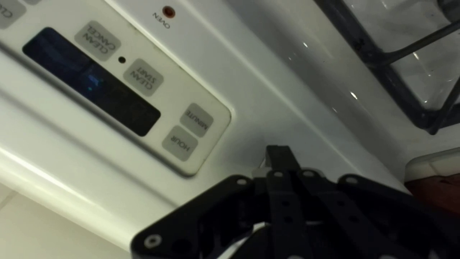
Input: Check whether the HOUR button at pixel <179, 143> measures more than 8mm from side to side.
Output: yes
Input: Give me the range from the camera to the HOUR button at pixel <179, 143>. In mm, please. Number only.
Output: 159
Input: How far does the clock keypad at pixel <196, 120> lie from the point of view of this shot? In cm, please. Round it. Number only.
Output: 17
